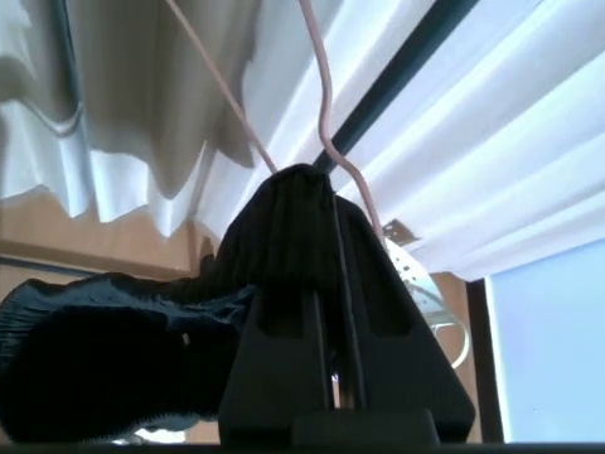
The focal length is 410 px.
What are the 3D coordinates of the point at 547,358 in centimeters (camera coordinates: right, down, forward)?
(73.5, 39.6, 123.5)

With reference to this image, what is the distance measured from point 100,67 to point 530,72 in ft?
2.142

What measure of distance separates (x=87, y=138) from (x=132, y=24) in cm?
26.7

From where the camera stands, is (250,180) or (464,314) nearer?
(250,180)

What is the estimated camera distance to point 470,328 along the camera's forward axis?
1523 millimetres

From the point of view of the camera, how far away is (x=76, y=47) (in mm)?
558

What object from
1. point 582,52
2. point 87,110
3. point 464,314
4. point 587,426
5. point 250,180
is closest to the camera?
point 582,52

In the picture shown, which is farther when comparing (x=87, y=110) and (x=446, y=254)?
(x=446, y=254)

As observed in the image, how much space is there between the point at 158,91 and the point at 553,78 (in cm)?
65.5

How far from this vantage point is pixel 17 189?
40.99 inches

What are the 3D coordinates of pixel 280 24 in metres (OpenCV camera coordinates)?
(-0.031, -0.279, 0.559)

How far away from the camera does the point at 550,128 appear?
735 millimetres

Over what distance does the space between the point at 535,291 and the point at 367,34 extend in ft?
3.563

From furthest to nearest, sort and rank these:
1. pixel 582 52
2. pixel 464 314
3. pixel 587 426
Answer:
pixel 464 314
pixel 587 426
pixel 582 52

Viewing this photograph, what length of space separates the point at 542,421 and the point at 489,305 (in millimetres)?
393

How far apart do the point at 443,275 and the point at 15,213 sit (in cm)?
141.0

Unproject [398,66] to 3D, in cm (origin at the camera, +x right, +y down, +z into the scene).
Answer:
(6.4, -10.8, 27.4)

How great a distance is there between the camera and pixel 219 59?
24.75 inches

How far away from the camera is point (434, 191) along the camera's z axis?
0.970 meters

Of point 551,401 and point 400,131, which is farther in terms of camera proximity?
point 551,401

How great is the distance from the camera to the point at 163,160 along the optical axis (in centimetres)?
89.4

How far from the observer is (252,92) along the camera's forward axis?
693 millimetres

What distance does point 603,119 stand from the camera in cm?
70.7
